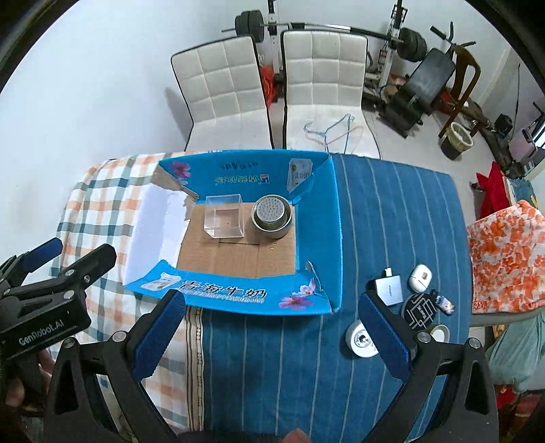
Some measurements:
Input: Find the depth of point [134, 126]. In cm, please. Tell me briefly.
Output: I'd say 71.5 centimetres.
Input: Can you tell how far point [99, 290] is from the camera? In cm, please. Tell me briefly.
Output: Somewhere near 39.8 centimetres.
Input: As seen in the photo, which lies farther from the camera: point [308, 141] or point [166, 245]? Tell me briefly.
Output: That would be point [308, 141].
